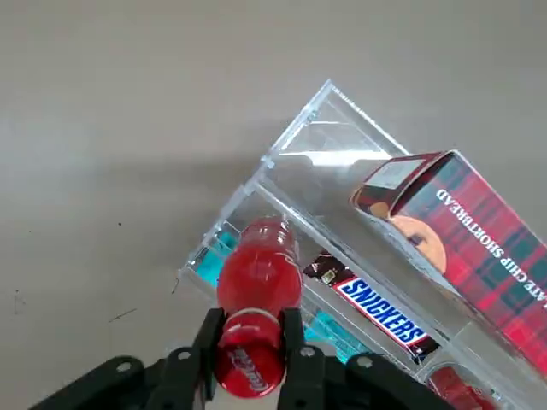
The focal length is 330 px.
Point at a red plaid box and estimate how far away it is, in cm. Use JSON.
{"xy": [438, 201], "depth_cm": 14.1}
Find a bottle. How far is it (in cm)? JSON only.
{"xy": [261, 277], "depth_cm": 17.3}
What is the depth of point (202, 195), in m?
0.376
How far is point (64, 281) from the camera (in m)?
0.392
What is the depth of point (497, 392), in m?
0.274
